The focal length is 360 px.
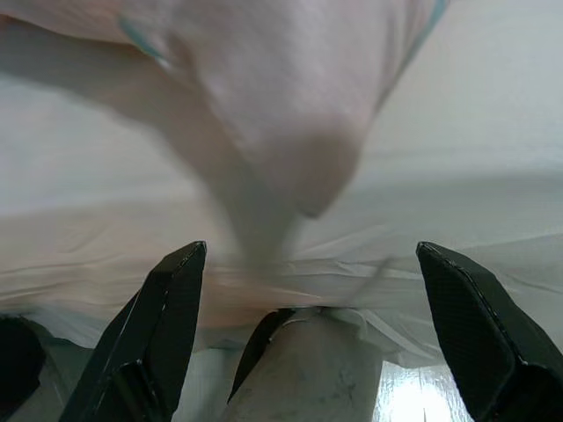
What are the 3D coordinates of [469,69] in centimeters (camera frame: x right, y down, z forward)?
(7.2, -5.2, 13.5)

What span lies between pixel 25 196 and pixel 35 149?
25 mm

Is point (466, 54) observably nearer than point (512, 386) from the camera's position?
No

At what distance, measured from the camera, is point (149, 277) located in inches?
3.35

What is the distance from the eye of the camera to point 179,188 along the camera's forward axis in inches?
5.88

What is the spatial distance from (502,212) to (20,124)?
0.750ft

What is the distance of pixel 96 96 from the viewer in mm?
175

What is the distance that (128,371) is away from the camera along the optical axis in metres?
0.066

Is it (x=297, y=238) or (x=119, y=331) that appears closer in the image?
(x=119, y=331)

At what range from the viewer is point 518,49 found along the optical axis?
5.36 inches

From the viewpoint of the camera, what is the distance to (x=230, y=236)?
0.153 m

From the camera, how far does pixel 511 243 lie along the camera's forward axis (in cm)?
12.9

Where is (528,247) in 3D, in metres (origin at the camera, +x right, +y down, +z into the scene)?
(0.091, 0.015, 0.129)

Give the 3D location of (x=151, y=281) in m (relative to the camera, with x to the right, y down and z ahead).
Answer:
(-0.030, 0.018, 0.084)

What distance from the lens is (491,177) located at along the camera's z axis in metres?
0.122

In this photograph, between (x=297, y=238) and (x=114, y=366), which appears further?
(x=297, y=238)

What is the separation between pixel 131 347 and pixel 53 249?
13.4cm

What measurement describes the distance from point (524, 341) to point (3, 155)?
0.225 meters

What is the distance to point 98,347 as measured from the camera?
0.069 metres

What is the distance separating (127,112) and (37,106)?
2.48 inches
